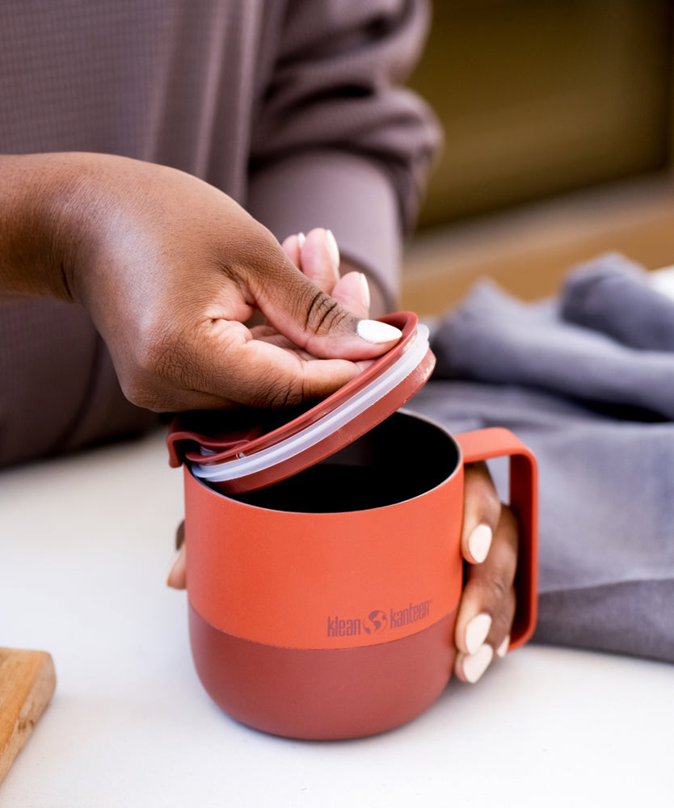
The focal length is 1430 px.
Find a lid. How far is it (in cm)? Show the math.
Position in the image: (308, 428)
Edges: (191, 472), (434, 360)
Span in pixels = sqrt((434 - 191)^2 + (472 - 360)^2) = 268 px
Real span ≈ 8.0 cm
Distance = focal length * real span / span in pixels = 1430 * 8.0 / 268 = 42.7 cm
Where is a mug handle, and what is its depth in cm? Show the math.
Position in the image: (521, 511)
Edges: (499, 427), (529, 637)
Span in pixels = sqrt((529 - 499)^2 + (637 - 427)^2) = 212 px
Real span ≈ 7.5 cm
Distance = focal length * real span / span in pixels = 1430 * 7.5 / 212 = 50.6 cm
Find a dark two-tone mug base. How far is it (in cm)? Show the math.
Position in the image: (322, 681)
Edges: (201, 681), (446, 681)
Span in pixels = 446 - 201 = 245 px
Real span ≈ 7.9 cm
Distance = focal length * real span / span in pixels = 1430 * 7.9 / 245 = 46.1 cm
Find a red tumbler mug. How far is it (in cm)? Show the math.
Position in the image: (337, 555)
Edges: (253, 726), (424, 332)
Span in pixels = sqrt((424 - 253)^2 + (726 - 332)^2) = 430 px
Real span ≈ 13.7 cm
Distance = focal length * real span / span in pixels = 1430 * 13.7 / 430 = 45.6 cm
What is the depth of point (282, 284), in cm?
45.0
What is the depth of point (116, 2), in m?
0.638
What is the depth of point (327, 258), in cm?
50.7
